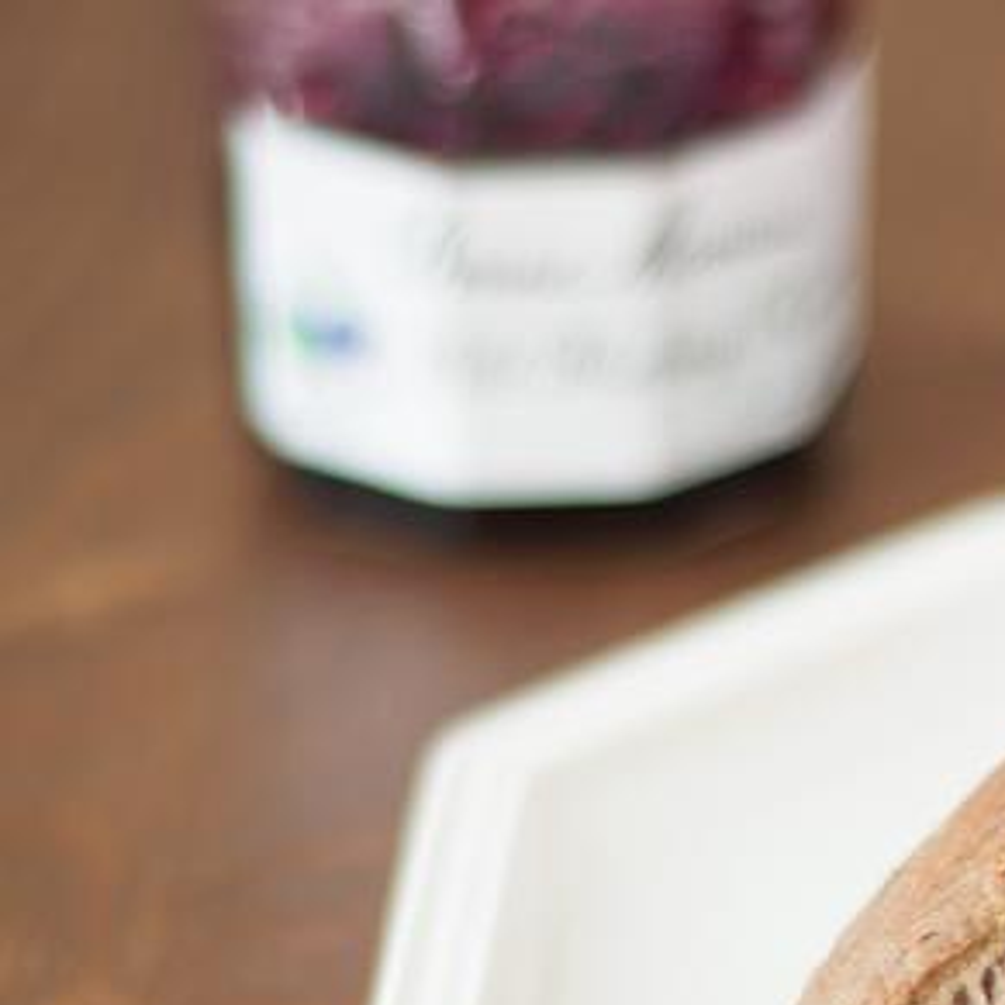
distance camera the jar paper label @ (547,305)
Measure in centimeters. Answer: Depth: 62.6 cm.
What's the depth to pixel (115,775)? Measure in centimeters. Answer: Around 61.9 cm.
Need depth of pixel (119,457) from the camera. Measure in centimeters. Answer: The camera is 69.8 cm from pixel (119,457).
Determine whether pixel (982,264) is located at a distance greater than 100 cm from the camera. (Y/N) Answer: N.
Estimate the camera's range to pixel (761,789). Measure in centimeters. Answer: 58.8 cm.
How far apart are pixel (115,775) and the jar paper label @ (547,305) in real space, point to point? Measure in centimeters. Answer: They're about 7.4 cm apart.
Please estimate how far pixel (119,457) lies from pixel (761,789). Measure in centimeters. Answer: Just about 14.9 cm.
